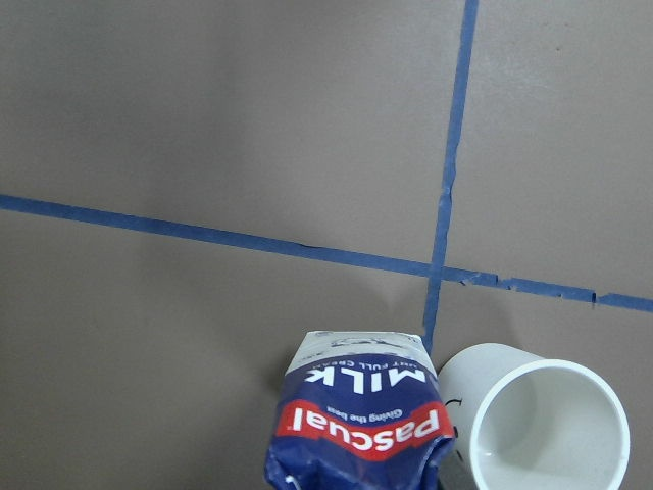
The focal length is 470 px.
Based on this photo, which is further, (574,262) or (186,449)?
(574,262)

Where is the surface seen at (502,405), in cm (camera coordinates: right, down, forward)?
(13.1, 11.8, 35.3)

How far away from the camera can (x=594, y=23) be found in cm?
37.2

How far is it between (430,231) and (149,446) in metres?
0.25

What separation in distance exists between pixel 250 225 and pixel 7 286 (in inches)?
6.63

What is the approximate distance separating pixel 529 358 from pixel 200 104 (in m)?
0.28

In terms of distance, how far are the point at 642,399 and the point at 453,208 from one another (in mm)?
211

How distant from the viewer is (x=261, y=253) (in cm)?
34.0

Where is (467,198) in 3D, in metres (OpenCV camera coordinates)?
(0.106, -0.037, 0.357)

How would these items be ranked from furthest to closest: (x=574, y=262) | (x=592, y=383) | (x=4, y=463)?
(x=574, y=262), (x=4, y=463), (x=592, y=383)

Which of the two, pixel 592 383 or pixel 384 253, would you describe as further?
pixel 384 253

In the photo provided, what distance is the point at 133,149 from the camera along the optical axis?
0.33m

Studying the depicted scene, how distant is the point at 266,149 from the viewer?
0.34m

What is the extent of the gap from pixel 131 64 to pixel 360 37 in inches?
6.54

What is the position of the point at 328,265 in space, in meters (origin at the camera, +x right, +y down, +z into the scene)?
(0.001, 0.013, 0.344)

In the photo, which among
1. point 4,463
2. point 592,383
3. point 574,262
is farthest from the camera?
point 574,262

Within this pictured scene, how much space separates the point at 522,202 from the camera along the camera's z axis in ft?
1.19

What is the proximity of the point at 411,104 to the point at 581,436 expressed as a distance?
25.3 centimetres

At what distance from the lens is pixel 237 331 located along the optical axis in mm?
336

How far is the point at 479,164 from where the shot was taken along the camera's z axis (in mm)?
359

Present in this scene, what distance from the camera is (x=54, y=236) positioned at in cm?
32.5

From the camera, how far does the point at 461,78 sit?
0.36 m

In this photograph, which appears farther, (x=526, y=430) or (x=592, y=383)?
(x=526, y=430)
